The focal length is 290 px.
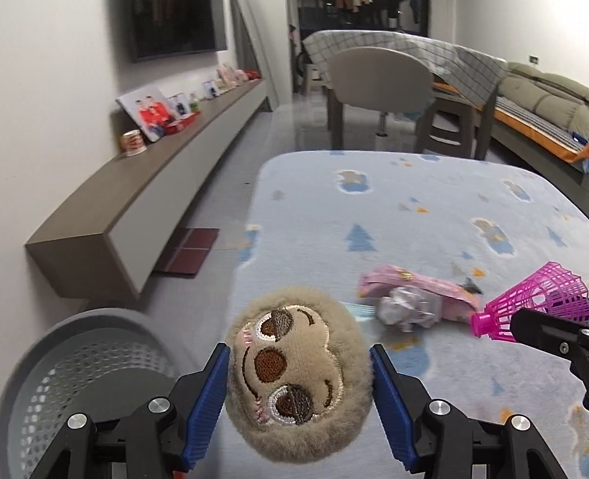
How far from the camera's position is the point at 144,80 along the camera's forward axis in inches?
42.39

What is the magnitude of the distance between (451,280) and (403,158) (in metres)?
0.341

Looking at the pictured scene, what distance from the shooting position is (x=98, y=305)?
0.802 meters

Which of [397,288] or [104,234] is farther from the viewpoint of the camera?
[104,234]

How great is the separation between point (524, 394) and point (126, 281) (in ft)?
2.365

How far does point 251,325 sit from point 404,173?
0.462 meters

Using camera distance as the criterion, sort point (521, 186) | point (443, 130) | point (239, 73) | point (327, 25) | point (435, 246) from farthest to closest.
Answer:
point (327, 25), point (239, 73), point (443, 130), point (521, 186), point (435, 246)

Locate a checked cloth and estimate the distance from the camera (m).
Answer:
(433, 57), 0.818 m

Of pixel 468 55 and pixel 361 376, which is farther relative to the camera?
pixel 468 55

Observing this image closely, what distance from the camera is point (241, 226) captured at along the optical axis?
116.1 centimetres

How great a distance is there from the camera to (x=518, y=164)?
169.4 cm

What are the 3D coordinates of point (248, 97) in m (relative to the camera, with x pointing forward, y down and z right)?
(1.892, -1.012, -0.326)

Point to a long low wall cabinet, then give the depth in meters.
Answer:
(147, 195), 0.685 meters

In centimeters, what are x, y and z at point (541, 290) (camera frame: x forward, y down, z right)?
(11.4, 2.3, 13.2)

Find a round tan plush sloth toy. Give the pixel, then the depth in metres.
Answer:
(297, 381), 0.095 metres

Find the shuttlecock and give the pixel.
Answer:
[543,300]

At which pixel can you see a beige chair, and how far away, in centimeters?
(381, 81), 84.1 centimeters

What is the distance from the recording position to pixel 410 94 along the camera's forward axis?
2.836 feet

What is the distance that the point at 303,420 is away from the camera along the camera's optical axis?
0.087 m

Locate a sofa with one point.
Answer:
[576,119]

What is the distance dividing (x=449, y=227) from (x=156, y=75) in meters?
1.449

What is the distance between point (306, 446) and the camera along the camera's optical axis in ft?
0.265

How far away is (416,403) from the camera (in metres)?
0.073
